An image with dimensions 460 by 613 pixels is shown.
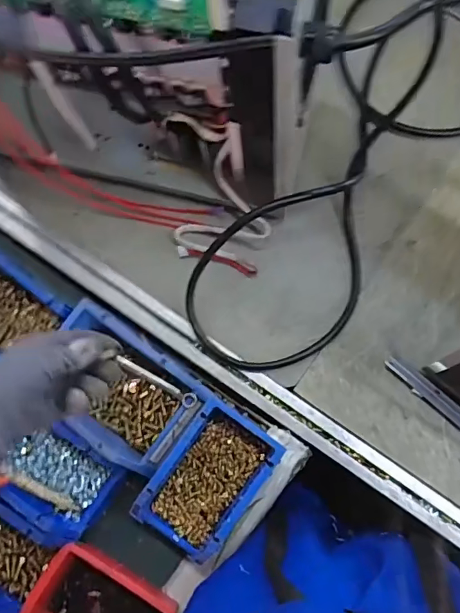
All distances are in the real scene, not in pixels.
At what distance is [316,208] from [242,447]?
0.341 m

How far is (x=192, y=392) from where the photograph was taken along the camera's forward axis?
0.546 metres

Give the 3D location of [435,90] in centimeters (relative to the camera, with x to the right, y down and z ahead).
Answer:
(30.4, -31.5, 72.7)

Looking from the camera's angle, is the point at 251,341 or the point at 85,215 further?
the point at 85,215

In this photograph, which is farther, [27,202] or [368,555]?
[27,202]

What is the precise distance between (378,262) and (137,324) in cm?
33.4

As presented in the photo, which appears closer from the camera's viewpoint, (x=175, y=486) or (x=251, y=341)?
(x=175, y=486)

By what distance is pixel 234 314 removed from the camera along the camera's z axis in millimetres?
654

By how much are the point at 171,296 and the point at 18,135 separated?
271 mm

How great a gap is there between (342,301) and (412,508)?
10.77 inches

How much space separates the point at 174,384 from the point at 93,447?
0.112 meters

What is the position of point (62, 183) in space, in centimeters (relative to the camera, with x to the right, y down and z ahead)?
(-22.7, -16.4, 69.7)

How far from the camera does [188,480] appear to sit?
54.2 centimetres

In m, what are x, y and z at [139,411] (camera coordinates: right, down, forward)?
(-0.107, 0.128, 0.573)

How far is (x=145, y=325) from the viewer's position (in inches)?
25.62

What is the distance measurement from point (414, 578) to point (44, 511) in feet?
1.299

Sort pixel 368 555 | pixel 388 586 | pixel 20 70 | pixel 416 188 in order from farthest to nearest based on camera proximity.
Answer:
pixel 416 188, pixel 20 70, pixel 368 555, pixel 388 586

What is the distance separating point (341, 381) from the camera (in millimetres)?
604

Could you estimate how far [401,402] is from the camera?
0.587 metres

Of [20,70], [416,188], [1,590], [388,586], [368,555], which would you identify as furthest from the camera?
[416,188]

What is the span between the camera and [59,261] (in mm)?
698

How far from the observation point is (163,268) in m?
0.674

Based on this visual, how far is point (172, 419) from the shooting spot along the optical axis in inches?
21.57
